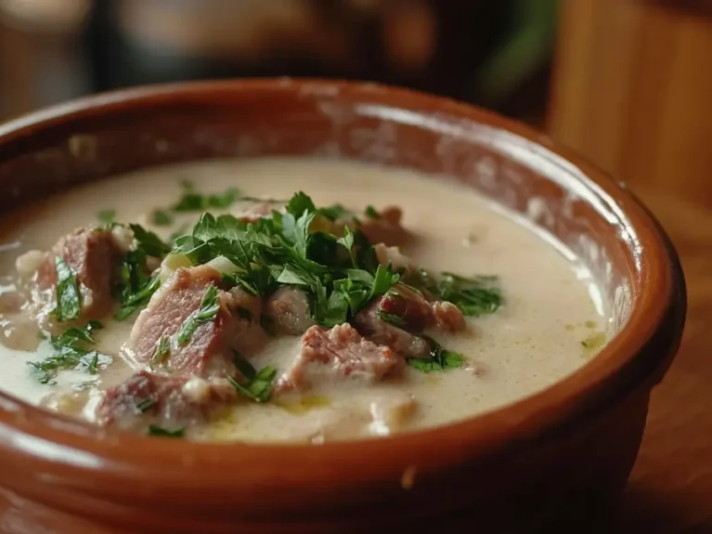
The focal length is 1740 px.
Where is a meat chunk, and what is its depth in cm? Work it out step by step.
Location: (195, 325)
Edge pixels: (127, 344), (259, 309)
Apparent size = sqrt((259 - 127)^2 + (344 - 309)^2) = 137 px
Actual size: about 2.7 cm
Depth = focal length * actual size / apparent size = 1740 * 2.7 / 137 = 34.3 cm
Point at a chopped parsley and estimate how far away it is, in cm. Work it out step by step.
Location: (69, 363)
Edge pixels: (32, 370), (110, 357)
Apparent size = sqrt((110 - 32)^2 + (370 - 357)^2) = 79 px
Actual size: about 1.6 cm
Depth = focal length * actual size / apparent size = 1740 * 1.6 / 79 = 35.2 cm
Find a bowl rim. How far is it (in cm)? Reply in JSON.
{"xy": [244, 466], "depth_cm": 27.8}
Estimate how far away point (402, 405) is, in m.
0.328
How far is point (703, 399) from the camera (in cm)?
39.5
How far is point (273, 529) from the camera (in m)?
0.283
